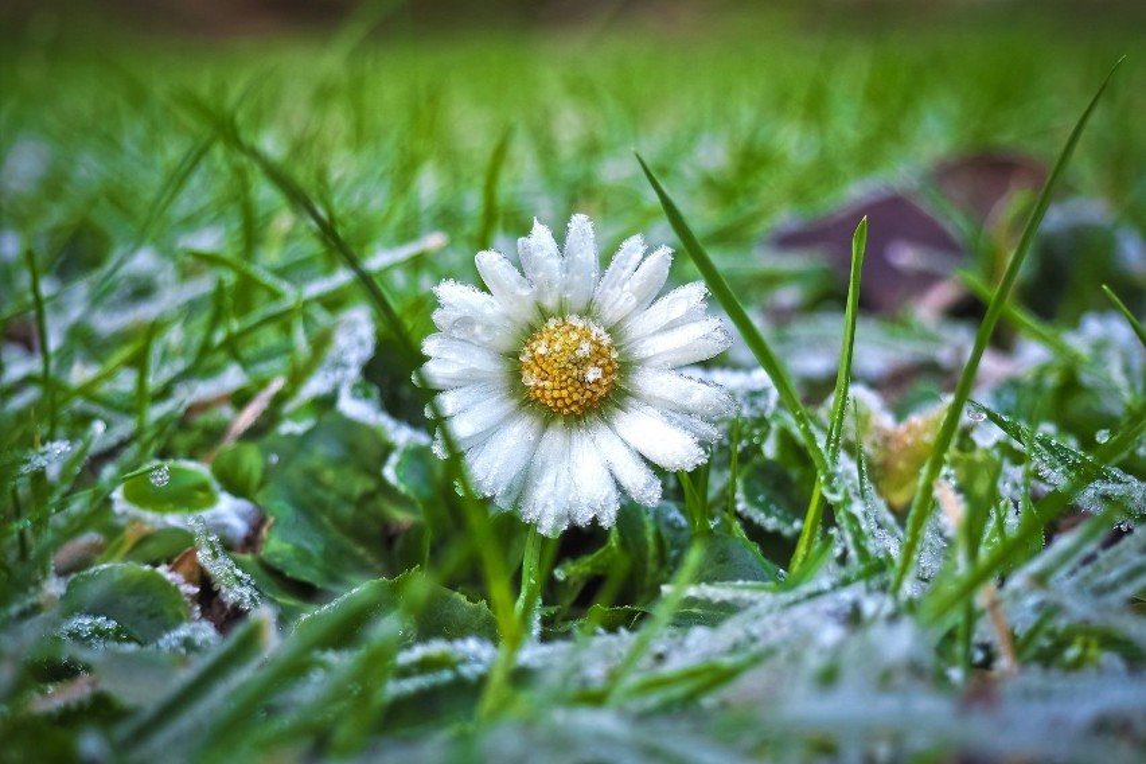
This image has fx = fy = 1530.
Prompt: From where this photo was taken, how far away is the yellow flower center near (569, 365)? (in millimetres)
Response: 111 millimetres.

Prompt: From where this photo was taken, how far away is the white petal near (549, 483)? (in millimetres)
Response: 110 millimetres.

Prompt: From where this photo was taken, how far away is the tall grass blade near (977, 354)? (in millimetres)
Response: 104 millimetres.

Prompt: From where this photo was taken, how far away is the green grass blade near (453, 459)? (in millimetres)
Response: 97 millimetres.

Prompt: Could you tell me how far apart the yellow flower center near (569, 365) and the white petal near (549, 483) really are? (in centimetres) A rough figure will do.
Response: 1 centimetre.

